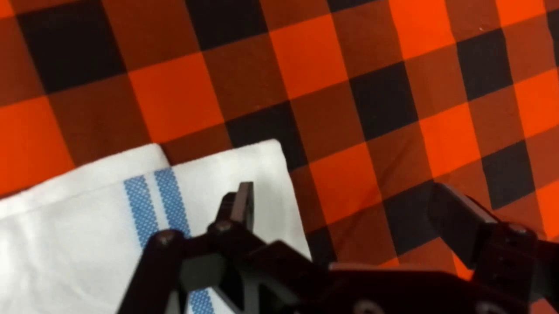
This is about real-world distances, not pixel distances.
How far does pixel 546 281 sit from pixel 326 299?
0.303 ft

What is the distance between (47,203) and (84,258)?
3.3 cm

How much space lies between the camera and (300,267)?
88 mm

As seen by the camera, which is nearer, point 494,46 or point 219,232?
point 219,232

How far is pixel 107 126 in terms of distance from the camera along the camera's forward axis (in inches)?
6.72

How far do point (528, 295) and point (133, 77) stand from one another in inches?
7.25

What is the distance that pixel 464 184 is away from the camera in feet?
0.729

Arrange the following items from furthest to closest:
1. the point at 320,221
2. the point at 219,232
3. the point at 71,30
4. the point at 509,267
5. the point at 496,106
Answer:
the point at 496,106 → the point at 320,221 → the point at 71,30 → the point at 219,232 → the point at 509,267

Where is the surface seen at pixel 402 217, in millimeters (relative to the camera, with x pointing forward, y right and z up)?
(213, 82, -40)

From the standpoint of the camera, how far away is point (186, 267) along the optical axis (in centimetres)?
10.4

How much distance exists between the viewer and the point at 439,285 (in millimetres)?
90

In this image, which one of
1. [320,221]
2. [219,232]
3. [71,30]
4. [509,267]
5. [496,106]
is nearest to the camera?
[509,267]

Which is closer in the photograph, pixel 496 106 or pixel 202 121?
pixel 202 121

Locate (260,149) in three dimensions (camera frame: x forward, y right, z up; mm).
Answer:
(185, -11, 4)

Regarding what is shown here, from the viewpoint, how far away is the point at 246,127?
0.613 ft

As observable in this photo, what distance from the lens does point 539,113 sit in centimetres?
23.2

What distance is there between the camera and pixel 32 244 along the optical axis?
157mm

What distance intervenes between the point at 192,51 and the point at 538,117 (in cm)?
24.4

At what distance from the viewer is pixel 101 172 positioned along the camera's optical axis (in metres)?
0.165

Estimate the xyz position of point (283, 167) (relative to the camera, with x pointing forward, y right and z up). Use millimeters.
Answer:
(188, 2, -6)

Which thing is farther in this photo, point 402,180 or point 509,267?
point 402,180

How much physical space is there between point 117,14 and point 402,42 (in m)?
0.168

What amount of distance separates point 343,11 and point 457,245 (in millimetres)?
144
